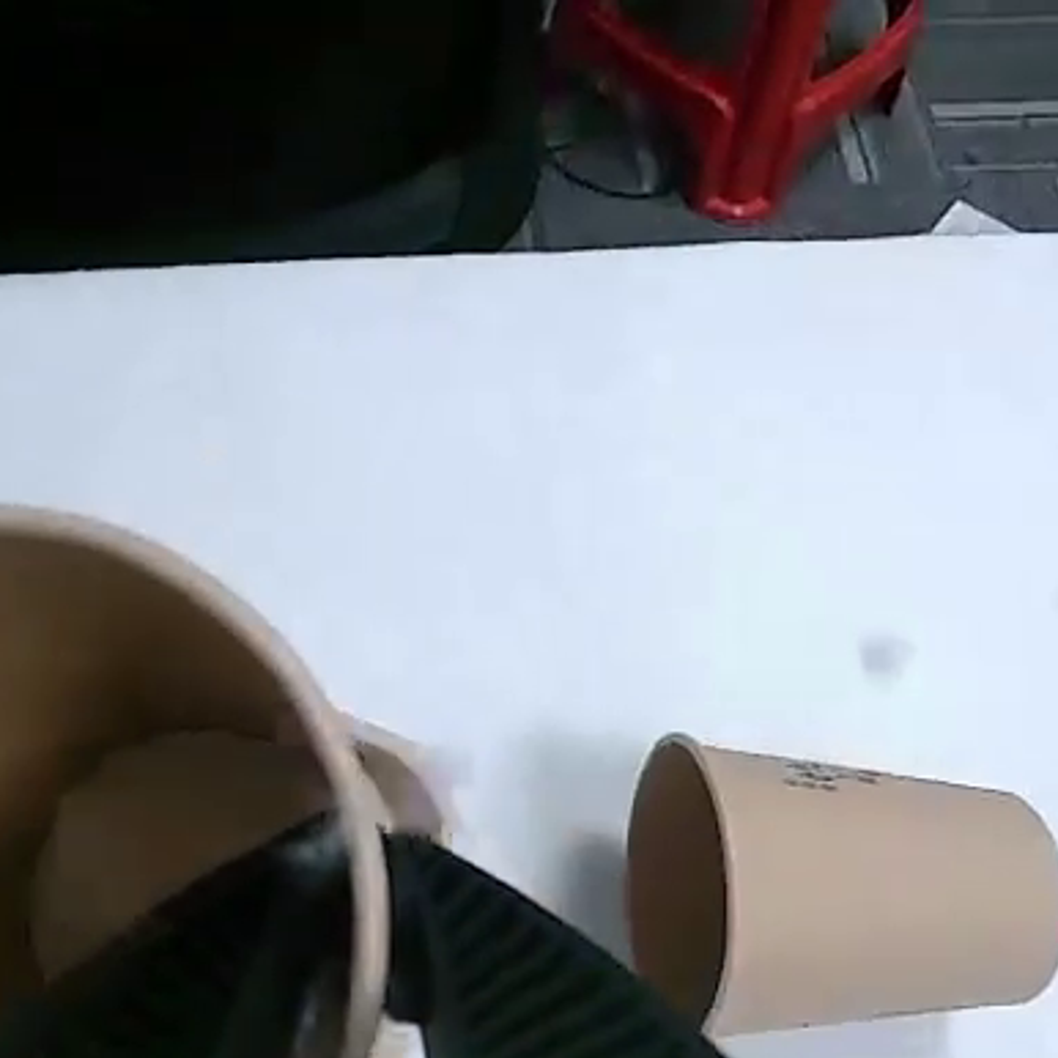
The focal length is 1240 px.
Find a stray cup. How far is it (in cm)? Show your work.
Pixel: (848, 883)
Edges: (823, 1023), (867, 771)
Size in the image = sqrt((867 - 823)^2 + (1023 - 771)^2) = 256 px
Actual size: about 5.8 cm
Depth = focal length * actual size / size in the image = 1240 * 5.8 / 256 = 28.1 cm
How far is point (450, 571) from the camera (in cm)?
36.8
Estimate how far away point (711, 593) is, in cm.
36.4
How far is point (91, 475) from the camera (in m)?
0.382
